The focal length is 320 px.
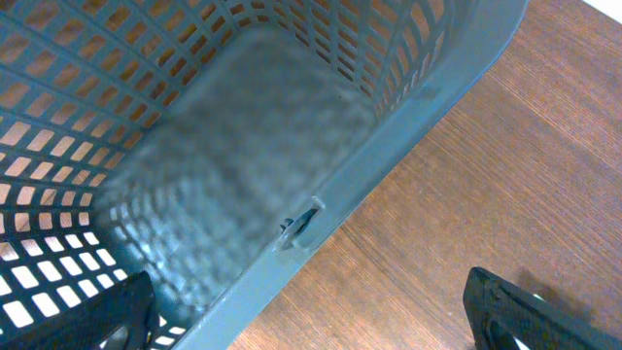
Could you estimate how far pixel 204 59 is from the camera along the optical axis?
0.41 meters

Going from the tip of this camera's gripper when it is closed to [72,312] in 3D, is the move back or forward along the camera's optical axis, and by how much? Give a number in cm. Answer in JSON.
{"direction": "back", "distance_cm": 2.6}

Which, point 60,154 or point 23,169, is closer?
point 23,169

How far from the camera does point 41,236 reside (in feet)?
1.10

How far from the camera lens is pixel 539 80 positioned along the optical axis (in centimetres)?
38.8

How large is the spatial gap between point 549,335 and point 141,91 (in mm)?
401

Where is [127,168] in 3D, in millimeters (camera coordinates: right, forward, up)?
(-245, 416, 10)

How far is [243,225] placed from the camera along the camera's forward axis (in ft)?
1.28

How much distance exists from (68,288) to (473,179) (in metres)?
0.46

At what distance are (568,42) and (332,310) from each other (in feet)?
1.46

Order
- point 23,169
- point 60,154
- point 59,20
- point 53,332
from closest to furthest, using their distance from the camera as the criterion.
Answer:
point 53,332 → point 59,20 → point 23,169 → point 60,154

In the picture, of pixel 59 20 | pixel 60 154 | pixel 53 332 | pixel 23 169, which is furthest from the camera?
pixel 60 154

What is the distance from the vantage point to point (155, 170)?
1.356ft

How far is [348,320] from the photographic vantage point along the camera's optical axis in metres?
0.39

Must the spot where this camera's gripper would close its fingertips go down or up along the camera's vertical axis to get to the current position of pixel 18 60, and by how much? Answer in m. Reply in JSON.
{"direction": "up", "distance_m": 0.120}

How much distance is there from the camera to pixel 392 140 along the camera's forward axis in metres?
0.14

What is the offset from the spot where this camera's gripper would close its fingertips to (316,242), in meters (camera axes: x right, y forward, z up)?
(0.003, 0.041, 0.005)

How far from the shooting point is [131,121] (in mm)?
378

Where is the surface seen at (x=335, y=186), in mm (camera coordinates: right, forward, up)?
(10, 139, -4)

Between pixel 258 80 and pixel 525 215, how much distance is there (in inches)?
14.49

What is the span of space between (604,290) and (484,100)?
252mm

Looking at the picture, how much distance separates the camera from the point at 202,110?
0.41 metres

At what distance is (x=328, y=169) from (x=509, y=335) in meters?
0.32

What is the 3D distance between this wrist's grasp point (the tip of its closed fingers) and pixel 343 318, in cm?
32.7

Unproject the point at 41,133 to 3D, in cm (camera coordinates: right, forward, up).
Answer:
(-25.6, 29.4, 4.0)

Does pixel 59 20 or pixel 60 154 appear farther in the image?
pixel 60 154

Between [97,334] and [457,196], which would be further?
[457,196]
